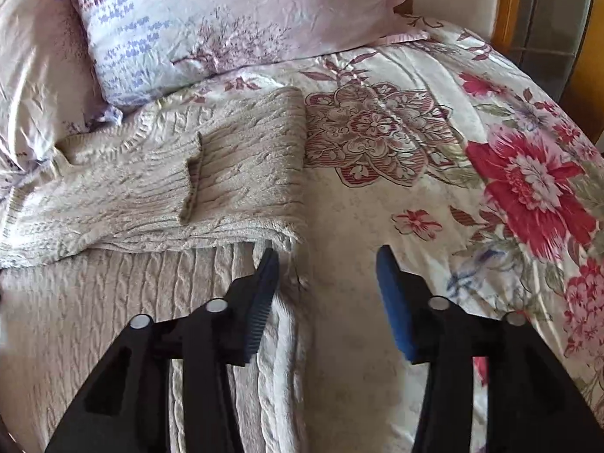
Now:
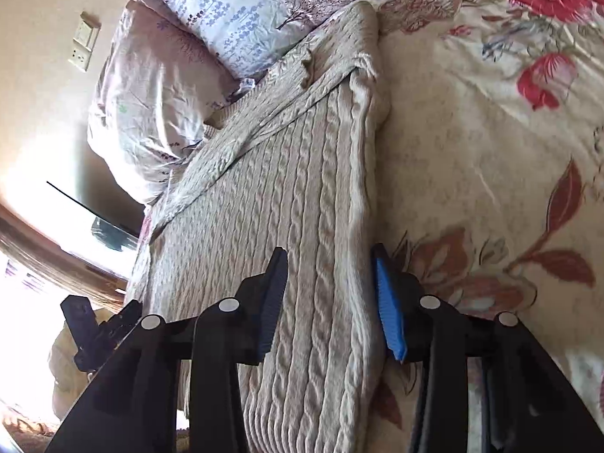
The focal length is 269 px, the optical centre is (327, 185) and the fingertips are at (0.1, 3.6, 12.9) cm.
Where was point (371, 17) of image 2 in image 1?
[299, 125]
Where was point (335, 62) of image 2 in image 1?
[236, 198]
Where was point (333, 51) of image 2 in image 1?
[235, 165]
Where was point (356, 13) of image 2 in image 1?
[282, 108]
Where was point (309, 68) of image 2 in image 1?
[193, 173]
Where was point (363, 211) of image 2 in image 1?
out of view
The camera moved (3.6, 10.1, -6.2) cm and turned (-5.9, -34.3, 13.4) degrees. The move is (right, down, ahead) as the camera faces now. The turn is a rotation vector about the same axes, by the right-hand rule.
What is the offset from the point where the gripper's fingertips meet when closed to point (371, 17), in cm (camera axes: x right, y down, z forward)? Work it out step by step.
In image 1: (299, 125)
Lens distortion: too large to triangulate
Estimated depth ≈ 23.4 cm
Right of the camera ≈ 4.5 cm
Down from the camera ≈ -17.2 cm
Offset = (right, down, depth) - fingertips = (4.5, -17.2, 23.4) - (0.1, 3.6, 12.9) = (4.4, -20.8, 10.5) cm
Between the fingers? no
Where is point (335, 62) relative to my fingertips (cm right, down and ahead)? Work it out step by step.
In image 1: (236, 198)
Lens distortion: too large to triangulate
Estimated depth ≈ 22.3 cm
Right of the camera ≈ 0.7 cm
Down from the camera ≈ -11.1 cm
Offset = (right, down, depth) - fingertips = (0.7, -11.1, 22.3) - (0.1, 3.6, 12.9) = (0.6, -14.7, 9.4) cm
Between the fingers? no
